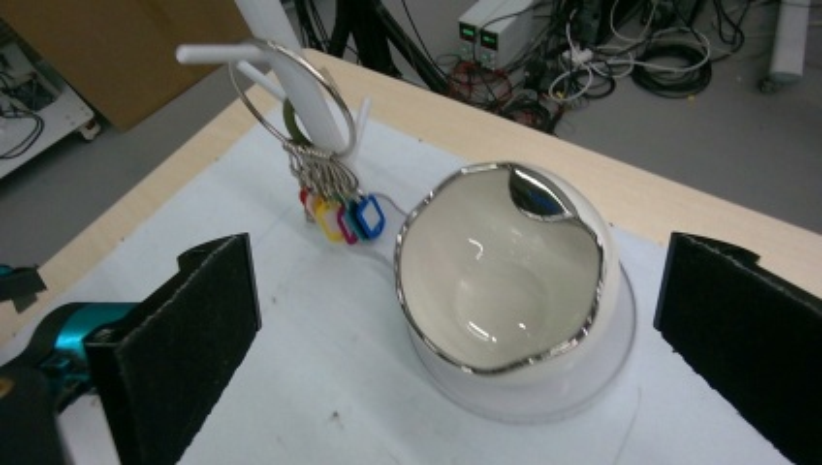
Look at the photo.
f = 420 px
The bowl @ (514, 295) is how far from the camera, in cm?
30.7 cm, roughly.

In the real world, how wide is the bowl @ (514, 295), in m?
roughly 0.123 m

